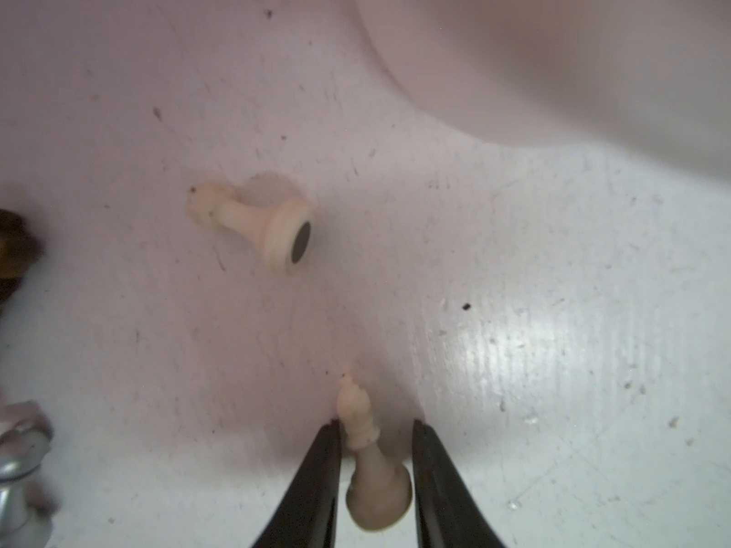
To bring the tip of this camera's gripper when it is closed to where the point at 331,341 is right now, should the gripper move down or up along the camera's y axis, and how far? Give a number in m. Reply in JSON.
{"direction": "up", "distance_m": 0.031}

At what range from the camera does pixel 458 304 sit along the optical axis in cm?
8.5

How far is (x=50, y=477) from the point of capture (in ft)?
0.346

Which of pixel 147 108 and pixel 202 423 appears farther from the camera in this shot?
pixel 202 423

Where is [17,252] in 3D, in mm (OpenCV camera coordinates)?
(-88, -5, 80)

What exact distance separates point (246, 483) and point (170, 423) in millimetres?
31

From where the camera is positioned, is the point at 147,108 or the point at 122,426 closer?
the point at 147,108

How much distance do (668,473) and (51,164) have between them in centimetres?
19.6

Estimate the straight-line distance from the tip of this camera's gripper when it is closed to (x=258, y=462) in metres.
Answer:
0.039

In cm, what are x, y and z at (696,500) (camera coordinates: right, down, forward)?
(10.6, 6.8, 9.6)

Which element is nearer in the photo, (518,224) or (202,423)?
(518,224)

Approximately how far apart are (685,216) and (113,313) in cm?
15.6

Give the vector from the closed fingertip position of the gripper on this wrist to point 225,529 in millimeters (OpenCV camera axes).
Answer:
(-51, 34, 13)

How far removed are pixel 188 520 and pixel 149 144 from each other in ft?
0.374

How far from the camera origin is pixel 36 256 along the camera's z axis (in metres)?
0.085

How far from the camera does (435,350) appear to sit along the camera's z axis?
0.293 feet

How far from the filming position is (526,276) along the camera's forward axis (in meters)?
0.081

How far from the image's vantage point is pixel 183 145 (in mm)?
78

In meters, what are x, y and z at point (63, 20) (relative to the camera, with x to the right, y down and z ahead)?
(-0.071, -0.056, 0.073)

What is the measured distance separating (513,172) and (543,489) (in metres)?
0.094

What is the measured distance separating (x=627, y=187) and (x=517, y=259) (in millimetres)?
30

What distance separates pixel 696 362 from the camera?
8.4 centimetres

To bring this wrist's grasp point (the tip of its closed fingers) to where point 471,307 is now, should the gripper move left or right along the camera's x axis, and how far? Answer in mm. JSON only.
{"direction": "right", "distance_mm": 27}

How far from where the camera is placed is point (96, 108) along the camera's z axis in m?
0.077

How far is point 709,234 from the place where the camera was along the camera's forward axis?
0.247ft
